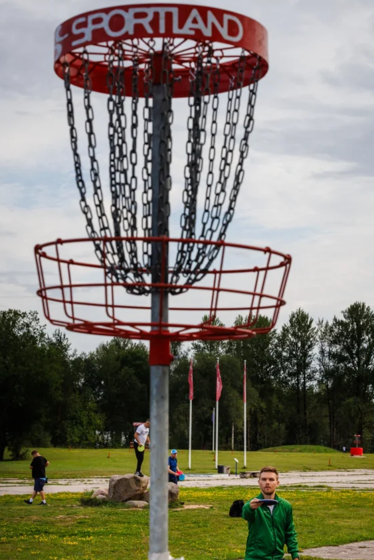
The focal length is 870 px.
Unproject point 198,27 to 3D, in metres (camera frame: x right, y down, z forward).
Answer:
(0.08, -1.69, 5.81)

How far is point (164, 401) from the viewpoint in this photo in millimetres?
5945

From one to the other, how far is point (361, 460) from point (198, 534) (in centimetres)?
4419

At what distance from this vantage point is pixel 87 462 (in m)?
48.9

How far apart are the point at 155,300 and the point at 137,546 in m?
9.67

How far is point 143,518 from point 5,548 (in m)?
4.83

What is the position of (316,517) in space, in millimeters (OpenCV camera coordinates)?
(2987, 5477, 19884)

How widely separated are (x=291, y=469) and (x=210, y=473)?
722 centimetres

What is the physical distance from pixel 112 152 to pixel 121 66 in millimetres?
639

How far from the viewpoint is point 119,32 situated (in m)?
5.80

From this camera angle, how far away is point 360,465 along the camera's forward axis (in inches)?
2058

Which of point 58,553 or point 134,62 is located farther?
point 58,553

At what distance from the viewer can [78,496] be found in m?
24.3

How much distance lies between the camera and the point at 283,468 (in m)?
45.5

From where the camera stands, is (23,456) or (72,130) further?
(23,456)

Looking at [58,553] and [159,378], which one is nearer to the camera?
[159,378]

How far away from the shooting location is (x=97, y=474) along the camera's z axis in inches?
1475

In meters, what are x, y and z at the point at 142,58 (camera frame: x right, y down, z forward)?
(-0.33, -1.66, 6.48)

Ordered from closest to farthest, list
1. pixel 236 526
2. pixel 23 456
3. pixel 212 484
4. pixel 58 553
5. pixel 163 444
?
pixel 163 444
pixel 58 553
pixel 236 526
pixel 212 484
pixel 23 456

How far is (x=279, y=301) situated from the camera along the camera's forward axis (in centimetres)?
629

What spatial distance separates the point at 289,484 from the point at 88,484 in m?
7.37

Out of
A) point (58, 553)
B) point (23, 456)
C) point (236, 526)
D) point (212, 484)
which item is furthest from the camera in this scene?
point (23, 456)

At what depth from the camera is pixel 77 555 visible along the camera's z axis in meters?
13.7
